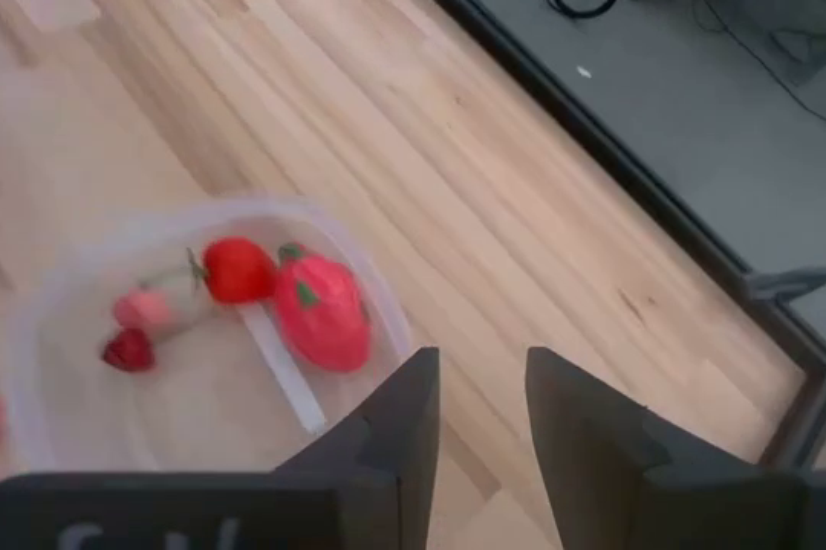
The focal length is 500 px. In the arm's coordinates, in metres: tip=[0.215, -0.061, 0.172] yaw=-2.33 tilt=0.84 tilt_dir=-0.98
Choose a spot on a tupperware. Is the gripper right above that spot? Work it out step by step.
Tupperware: pixel (49, 327)
Where the gripper would land: (380, 457)
Gap right in the picture: about -0.181 m
Gap up in the picture: about 0.058 m
Picture right, in the arm's axes = (cos(yaw), sin(yaw)) = (cos(-2.33), sin(-2.33)) = (-0.688, -0.725)
Picture up, in the arm's axes = (-sin(yaw), cos(yaw)) = (0.725, -0.688)
Move = gap right * picture right + gap up * picture up = -0.181 * (-0.688, -0.725) + 0.058 * (0.725, -0.688) = (0.167, 0.091) m
Goal = tip + move = (0.215, -0.061) + (0.167, 0.091) = (0.382, 0.030) m
Distance to move = sqrt(0.167^2 + 0.091^2) = 0.190 m
Lined up (within 0.02 m)? 0.190 >= 0.02, so no
